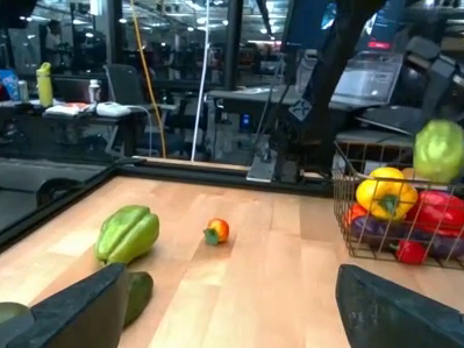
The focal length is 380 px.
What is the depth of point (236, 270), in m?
0.475
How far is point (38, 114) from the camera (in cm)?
213.0
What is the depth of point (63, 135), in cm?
356.2
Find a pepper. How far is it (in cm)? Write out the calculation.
Position in the image: (386, 193)
Endpoints: (371, 179), (406, 213)
Size in pixels = sqrt((406 - 371)^2 + (213 - 179)^2) = 49 px
True size: about 6.5 cm
Depth = focal length * true size / size in pixels = 380 * 6.5 / 49 = 50.4 cm
